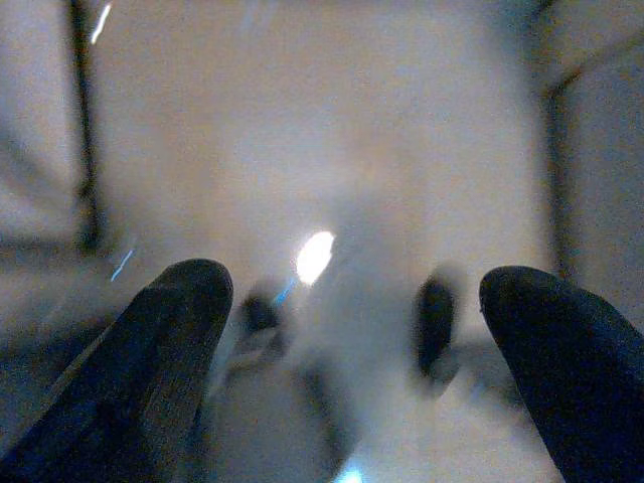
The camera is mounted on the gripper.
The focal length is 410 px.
Is it pixel x=71, y=158 or pixel x=196, y=332 that's farther from the camera?
pixel x=71, y=158

Say whether pixel x=52, y=169 is located less than 110 cm from the camera that shot this.
Yes

Of pixel x=400, y=403 and pixel x=598, y=466, which one is farther from the camera?
pixel x=400, y=403

